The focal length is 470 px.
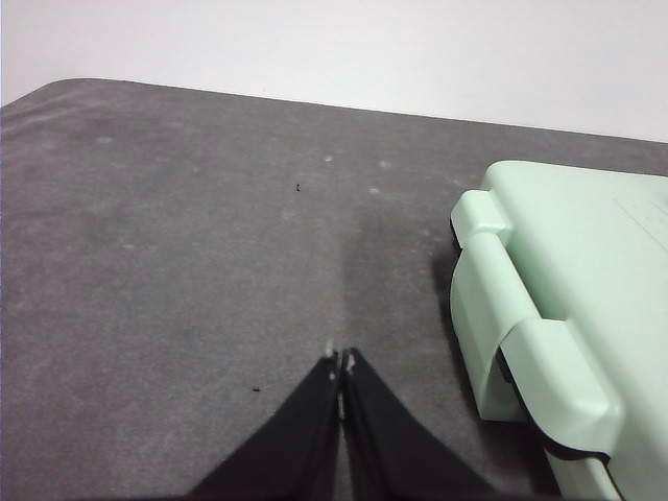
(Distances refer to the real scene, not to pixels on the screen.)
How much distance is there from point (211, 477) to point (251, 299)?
0.807ft

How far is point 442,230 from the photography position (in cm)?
42.0

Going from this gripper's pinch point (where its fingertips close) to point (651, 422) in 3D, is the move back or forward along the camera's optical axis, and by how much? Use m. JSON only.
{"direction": "forward", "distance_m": 0.036}

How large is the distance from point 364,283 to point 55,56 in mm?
578

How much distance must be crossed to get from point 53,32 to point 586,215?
682 millimetres

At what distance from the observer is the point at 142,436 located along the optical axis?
224 mm

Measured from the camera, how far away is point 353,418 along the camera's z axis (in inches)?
3.95

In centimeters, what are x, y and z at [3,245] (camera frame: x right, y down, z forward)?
(-23.5, -0.4, 33.0)

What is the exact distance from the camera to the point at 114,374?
0.827ft

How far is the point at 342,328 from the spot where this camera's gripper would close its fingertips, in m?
0.179

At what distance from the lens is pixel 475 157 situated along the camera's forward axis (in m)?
0.581

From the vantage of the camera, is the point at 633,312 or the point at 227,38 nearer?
the point at 633,312

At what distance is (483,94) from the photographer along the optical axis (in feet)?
2.236

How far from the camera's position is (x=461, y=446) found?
0.239m

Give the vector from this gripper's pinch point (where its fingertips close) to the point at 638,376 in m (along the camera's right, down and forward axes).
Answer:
(0.106, 0.016, 0.049)

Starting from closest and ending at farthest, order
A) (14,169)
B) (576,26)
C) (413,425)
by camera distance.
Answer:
(413,425)
(14,169)
(576,26)

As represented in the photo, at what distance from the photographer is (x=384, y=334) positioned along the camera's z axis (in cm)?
30.1

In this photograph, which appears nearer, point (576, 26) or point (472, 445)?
point (472, 445)

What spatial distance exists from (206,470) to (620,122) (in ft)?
2.443

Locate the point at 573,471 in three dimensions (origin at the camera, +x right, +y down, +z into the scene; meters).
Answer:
(0.093, 0.089, 0.192)

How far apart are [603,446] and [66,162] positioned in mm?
468

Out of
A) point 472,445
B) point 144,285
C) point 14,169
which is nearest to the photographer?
point 472,445

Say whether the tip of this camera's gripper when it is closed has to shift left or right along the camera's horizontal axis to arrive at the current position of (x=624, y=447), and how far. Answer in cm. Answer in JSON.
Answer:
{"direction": "right", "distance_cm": 9.8}

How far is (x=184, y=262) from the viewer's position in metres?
0.338

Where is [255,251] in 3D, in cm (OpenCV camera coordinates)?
(-6.6, 0.0, 36.0)

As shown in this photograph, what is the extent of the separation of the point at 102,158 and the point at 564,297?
0.426m

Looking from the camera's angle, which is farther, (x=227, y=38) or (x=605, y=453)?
(x=227, y=38)
